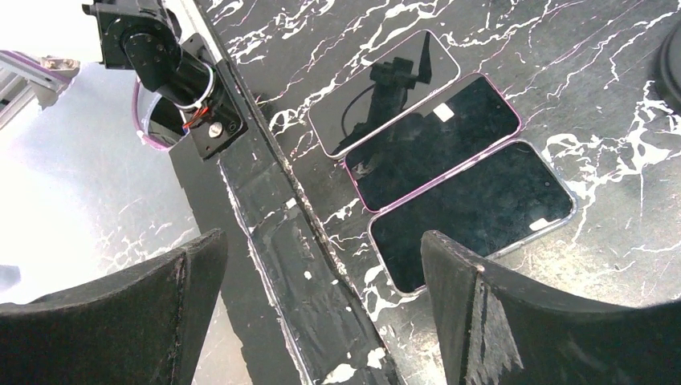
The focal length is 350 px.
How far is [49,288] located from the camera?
1.582 ft

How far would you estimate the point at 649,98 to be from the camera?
255 millimetres

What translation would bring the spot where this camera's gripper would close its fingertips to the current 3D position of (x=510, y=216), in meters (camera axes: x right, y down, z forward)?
(0.136, -0.002, 0.114)

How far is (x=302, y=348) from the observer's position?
1.023 feet

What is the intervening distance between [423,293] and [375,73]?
21.6 cm

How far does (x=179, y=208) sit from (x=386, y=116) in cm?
26.8

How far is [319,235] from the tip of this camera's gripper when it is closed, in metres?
0.19

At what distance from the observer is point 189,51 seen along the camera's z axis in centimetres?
48.2

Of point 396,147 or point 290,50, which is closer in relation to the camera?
point 396,147

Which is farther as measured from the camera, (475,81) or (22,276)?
(22,276)

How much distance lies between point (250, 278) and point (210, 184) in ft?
0.42

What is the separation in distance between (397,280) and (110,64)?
1.144ft

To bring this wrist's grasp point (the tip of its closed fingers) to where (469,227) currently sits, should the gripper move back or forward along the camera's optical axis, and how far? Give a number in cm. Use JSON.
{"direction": "forward", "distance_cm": 12.4}

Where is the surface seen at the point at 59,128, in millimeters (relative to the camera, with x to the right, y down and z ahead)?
(-479, -114, 584)

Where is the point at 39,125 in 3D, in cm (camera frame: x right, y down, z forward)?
(-53.7, -12.6, 61.3)

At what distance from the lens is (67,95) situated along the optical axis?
59.9cm

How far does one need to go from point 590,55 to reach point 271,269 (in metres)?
0.34

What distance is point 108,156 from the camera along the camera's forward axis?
505 mm

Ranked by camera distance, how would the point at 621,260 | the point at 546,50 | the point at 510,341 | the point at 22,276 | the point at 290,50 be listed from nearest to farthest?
1. the point at 510,341
2. the point at 621,260
3. the point at 546,50
4. the point at 290,50
5. the point at 22,276

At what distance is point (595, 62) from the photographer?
0.28 m

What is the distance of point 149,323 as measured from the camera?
89mm

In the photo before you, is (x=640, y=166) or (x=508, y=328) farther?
(x=640, y=166)

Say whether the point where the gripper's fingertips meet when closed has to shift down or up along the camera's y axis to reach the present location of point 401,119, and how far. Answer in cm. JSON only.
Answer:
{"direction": "up", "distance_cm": 8.8}

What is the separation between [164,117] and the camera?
474mm

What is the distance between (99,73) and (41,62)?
119 mm

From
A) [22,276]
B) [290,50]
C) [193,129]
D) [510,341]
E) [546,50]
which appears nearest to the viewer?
[510,341]

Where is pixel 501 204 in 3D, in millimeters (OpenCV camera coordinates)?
(124, 7, 269)
